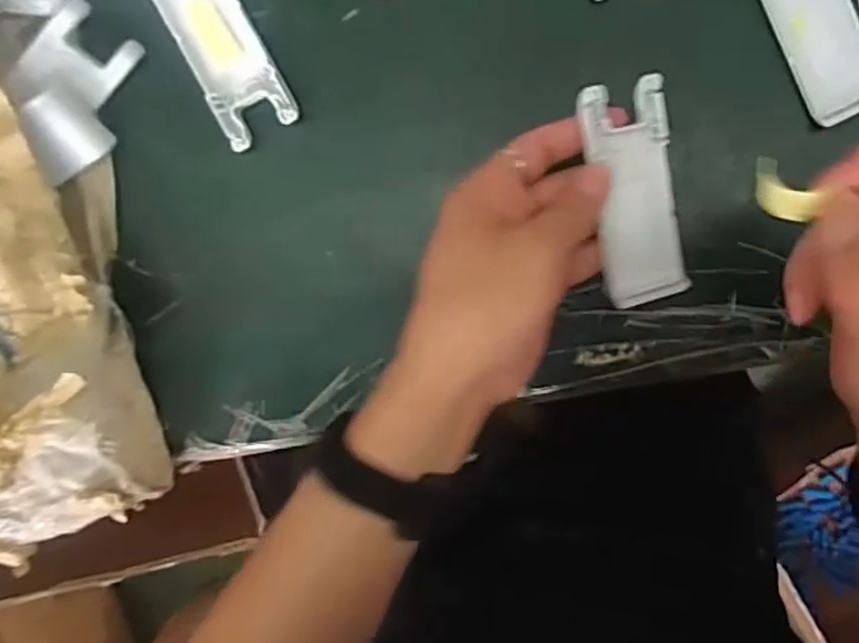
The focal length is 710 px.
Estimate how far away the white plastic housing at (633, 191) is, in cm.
34.1
